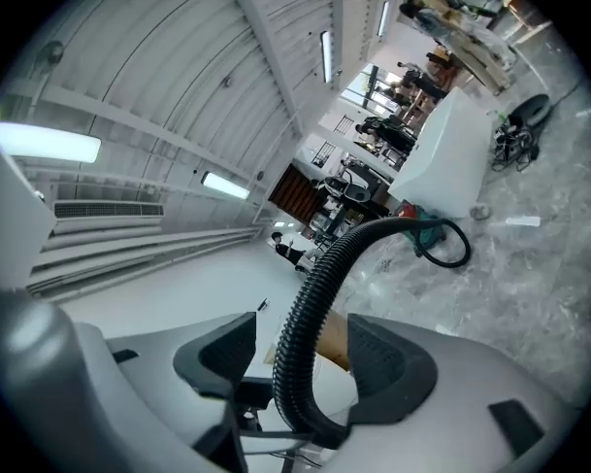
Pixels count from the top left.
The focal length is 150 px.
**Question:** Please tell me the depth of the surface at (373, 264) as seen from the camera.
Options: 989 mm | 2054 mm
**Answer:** 2054 mm

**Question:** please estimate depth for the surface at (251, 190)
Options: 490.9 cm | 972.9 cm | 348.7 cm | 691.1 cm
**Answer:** 348.7 cm

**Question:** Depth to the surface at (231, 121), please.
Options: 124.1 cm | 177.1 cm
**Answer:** 177.1 cm

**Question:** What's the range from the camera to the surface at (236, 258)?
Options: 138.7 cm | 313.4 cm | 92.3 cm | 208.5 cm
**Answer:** 313.4 cm

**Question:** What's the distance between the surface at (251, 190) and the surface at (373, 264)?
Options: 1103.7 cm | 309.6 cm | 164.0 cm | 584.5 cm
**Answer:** 309.6 cm

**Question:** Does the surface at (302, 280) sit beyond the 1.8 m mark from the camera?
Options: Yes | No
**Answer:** Yes

